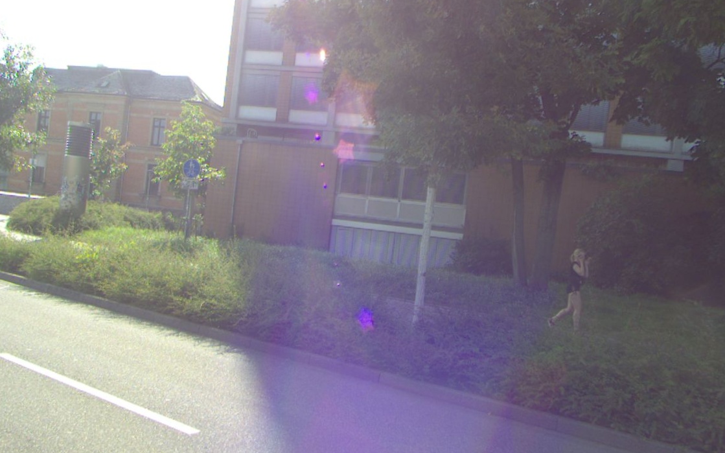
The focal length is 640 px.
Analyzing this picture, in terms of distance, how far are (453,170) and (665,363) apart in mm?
2989

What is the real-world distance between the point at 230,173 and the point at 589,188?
617 inches

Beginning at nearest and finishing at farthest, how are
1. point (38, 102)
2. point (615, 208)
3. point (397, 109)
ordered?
point (397, 109) < point (38, 102) < point (615, 208)

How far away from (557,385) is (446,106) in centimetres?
344

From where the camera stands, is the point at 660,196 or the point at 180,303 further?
the point at 660,196

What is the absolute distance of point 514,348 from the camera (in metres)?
6.90

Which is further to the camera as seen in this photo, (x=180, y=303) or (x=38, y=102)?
(x=38, y=102)

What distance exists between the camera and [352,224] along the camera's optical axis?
28300 mm

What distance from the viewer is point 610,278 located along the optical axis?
2340 cm

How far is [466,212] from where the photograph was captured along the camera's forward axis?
89.1 ft

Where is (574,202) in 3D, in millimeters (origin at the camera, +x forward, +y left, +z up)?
(25900, -8383, 898)

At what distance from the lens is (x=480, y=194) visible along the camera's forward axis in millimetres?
26853

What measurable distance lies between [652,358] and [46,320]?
7.27m

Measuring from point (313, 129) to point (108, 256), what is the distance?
3118 cm

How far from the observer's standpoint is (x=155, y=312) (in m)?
9.57

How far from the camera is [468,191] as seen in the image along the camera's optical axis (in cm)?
2714

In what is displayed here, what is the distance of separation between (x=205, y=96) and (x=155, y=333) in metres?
54.9

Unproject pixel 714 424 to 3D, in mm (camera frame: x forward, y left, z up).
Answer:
(5708, -3063, -1663)

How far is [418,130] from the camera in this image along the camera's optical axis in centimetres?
808

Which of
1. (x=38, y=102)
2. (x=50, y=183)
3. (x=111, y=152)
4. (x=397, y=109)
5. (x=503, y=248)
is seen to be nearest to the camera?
(x=397, y=109)

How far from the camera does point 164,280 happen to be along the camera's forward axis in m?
9.97

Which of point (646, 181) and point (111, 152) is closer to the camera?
point (646, 181)

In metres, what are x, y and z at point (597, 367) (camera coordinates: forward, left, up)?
(6.31, -2.28, -1.32)
